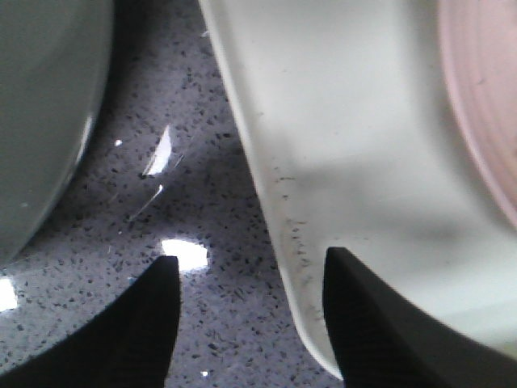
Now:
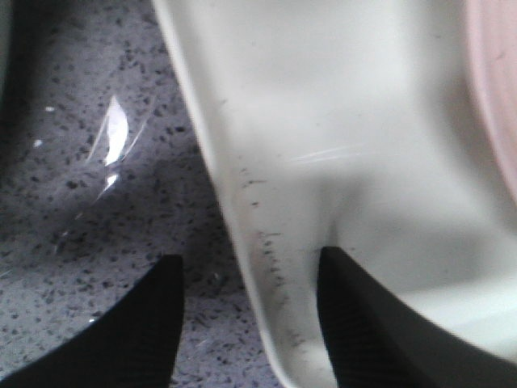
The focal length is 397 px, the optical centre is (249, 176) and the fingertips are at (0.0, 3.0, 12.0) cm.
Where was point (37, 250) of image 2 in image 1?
[112, 227]
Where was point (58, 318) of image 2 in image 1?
[124, 284]
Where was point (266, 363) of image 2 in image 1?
[293, 336]
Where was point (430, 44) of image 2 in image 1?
[425, 72]
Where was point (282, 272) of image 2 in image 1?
[307, 255]
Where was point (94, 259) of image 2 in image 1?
[155, 236]
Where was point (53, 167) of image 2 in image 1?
[129, 162]
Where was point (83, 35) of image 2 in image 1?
[156, 63]
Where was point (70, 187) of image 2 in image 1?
[141, 178]
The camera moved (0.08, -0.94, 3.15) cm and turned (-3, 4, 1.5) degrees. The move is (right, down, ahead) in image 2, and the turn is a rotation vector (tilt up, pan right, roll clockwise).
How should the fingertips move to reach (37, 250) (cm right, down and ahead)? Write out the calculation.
In image 1: (112, 227)
Lens distortion: small
Without the rotation = (112, 227) rotated by (3, -4, -1.5) degrees = (82, 211)
Parallax in x = 82 - 37 = 45 px
Pixels from centre = 82 - 249 = -167 px
Depth = (focal length * move right - pixels from centre * move ahead) / parallax = (397 * 0.08 - (-167) * 3.15) / 45 = (31.76 - (-526.05)) / 45 = 557.81 / 45 = 12.4 cm
Right of the camera = (x - centre x) * depth / focal length = (37 - 249) * 12.4 / 397 = -6.6 cm
Down from the camera = (y - centre y) * depth / focal length = (250 - 176) * 12.4 / 397 = 2.3 cm
Offset = (right, down, depth) - fingertips = (-6.6, 2.3, 12.4) - (0.0, 3.0, 12.0) = (-6.6, -0.7, 0.4) cm
Between the fingers? no
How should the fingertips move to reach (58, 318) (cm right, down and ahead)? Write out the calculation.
In image 1: (124, 284)
Lens distortion: small
Without the rotation = (124, 284) rotated by (3, -4, -1.5) degrees = (97, 268)
Parallax in y = 268 - 318 = -50 px
Pixels from centre = 268 - 176 = 92 px
Depth = (focal length * move down - pixels from centre * move ahead) / parallax = (397 * (-0.94) - 92 * 3.15) / (-50) = (-373.18 - 289.8) / (-50) = -662.98 / (-50) = 13.3 cm
Right of the camera = (x - centre x) * depth / focal length = (58 - 249) * 13.3 / 397 = -6.4 cm
Down from the camera = (y - centre y) * depth / focal length = (318 - 176) * 13.3 / 397 = 4.8 cm
Offset = (right, down, depth) - fingertips = (-6.4, 4.8, 13.3) - (0.0, 3.0, 12.0) = (-6.4, 1.8, 1.3) cm
Between the fingers? no
